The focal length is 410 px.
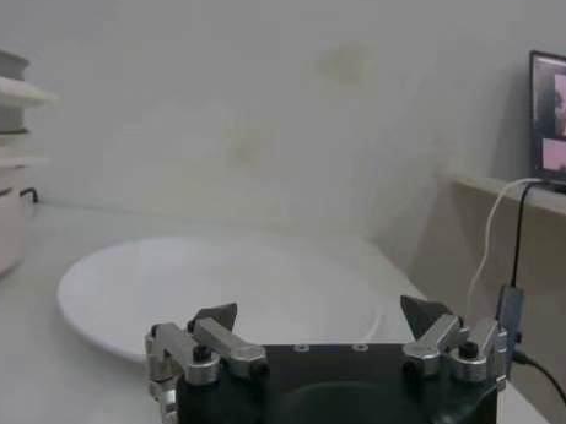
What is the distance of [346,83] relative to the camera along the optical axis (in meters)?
0.72

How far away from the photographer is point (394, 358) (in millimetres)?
155

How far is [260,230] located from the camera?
76.0cm

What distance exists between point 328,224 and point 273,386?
64.2 cm

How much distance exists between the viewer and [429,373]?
0.14 metres

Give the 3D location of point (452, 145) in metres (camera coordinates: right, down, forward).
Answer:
(0.322, -0.127, 0.754)

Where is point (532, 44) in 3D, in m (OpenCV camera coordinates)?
(0.463, -0.311, 0.726)

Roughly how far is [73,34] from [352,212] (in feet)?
1.90

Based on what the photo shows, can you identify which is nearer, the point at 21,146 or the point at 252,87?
the point at 21,146

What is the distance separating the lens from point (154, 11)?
0.70 metres

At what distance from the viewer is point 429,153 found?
0.76 m

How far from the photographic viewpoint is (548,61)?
707 millimetres

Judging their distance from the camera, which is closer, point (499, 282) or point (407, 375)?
point (407, 375)

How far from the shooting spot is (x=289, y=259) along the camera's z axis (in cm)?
56.9

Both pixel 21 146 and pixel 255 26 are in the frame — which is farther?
pixel 255 26

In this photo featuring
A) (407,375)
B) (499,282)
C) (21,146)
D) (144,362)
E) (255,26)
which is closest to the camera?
(407,375)

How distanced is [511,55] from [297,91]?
1.322 ft

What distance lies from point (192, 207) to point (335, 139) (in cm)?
29.1

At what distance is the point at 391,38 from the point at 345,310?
1.695 ft

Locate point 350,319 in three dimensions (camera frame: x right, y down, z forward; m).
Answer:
(0.067, 0.106, 0.398)

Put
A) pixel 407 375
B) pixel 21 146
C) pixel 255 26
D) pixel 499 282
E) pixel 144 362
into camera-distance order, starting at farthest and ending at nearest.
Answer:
pixel 499 282 → pixel 255 26 → pixel 21 146 → pixel 144 362 → pixel 407 375

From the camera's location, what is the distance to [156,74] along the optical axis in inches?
27.96

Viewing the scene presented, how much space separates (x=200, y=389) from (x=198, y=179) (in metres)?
0.63
